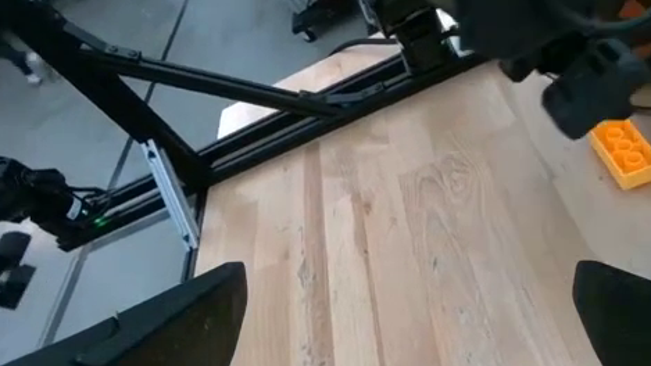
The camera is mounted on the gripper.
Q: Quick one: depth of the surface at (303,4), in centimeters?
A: The depth is 275.6cm.
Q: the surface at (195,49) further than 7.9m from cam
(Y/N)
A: N
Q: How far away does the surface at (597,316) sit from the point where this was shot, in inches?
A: That's 3.6in.
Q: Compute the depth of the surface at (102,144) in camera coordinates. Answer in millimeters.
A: Approximately 3049mm.
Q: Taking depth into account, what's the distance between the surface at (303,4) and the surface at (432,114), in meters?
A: About 2.447m.
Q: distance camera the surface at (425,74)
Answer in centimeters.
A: Around 56.1cm.
